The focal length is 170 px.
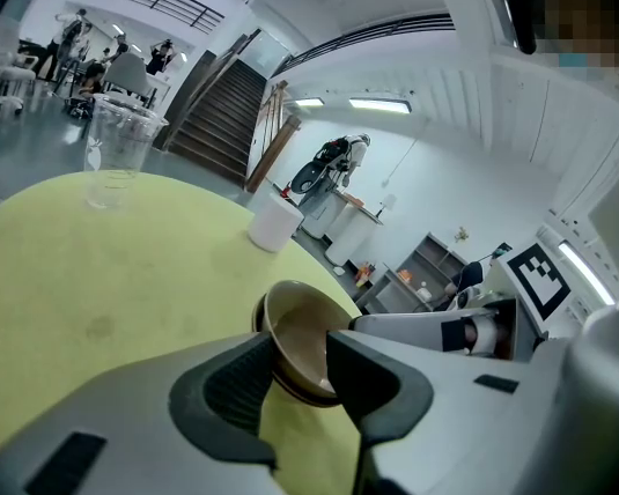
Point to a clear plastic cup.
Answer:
(116,150)

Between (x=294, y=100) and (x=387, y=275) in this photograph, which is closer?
(x=387, y=275)

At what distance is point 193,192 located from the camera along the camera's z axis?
0.320 meters

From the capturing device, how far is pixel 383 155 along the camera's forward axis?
245.5 centimetres

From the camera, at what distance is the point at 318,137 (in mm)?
3712

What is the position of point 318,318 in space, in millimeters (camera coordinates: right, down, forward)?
(8, 63, 148)

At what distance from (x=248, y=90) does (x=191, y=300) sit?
16.844ft

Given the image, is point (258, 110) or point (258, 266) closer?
point (258, 266)

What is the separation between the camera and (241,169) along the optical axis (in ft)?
8.011

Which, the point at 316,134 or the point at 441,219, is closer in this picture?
the point at 441,219

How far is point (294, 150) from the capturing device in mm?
4272

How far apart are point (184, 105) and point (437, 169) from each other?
316.0 centimetres

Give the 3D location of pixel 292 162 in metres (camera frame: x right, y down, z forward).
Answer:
(-0.428, -2.169, 4.178)

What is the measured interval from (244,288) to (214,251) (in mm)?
72

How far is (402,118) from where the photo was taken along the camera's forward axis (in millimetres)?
2337

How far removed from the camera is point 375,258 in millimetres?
2163

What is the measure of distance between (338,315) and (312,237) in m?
2.394

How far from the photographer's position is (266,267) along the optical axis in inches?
11.38
